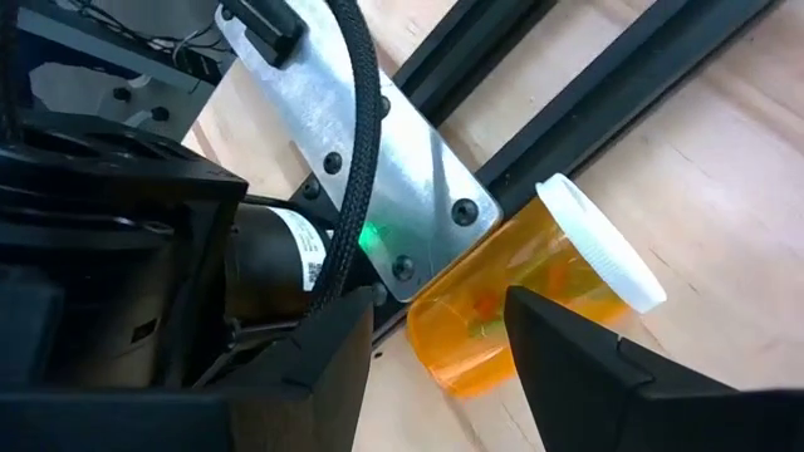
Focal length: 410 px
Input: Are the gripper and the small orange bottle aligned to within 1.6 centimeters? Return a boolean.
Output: False
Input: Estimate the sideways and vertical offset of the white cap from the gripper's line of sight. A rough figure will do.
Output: 5 centimeters to the right and 1 centimeter up.
